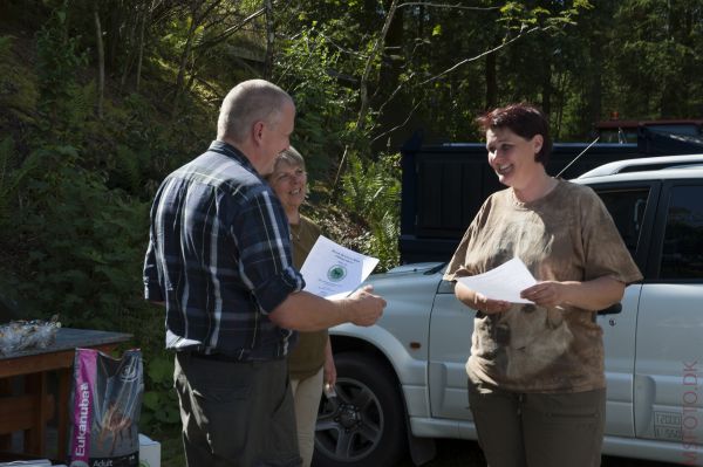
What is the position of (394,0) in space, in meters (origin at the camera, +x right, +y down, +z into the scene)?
(0.63, -3.44, 14.62)

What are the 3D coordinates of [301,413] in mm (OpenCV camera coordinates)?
(-221, 801, 4402)

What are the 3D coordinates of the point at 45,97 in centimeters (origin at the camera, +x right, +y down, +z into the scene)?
(-299, -133, 968)

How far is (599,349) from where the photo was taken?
3637 millimetres

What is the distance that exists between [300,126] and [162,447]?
18.6 feet

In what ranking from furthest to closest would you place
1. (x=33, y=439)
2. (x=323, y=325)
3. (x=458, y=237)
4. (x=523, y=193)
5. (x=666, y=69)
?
1. (x=666, y=69)
2. (x=458, y=237)
3. (x=33, y=439)
4. (x=523, y=193)
5. (x=323, y=325)

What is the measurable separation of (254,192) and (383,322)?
3.01m

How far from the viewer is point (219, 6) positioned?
14039mm

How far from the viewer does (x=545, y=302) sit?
11.4 feet

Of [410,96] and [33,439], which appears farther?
[410,96]

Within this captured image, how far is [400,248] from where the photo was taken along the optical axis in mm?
7727

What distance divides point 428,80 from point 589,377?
1396 centimetres

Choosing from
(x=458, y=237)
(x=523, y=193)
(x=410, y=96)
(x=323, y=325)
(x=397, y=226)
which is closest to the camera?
(x=323, y=325)

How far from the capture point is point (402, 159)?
26.7 ft

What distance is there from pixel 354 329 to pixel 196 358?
9.56 feet

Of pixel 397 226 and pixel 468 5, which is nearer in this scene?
pixel 397 226

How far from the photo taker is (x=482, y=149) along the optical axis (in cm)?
777

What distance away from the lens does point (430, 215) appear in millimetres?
7938

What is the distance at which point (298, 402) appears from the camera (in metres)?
4.39

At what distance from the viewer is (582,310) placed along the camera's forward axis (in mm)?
3594

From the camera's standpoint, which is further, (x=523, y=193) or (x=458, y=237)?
(x=458, y=237)

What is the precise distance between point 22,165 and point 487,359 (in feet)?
19.8

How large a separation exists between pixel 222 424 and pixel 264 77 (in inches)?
431
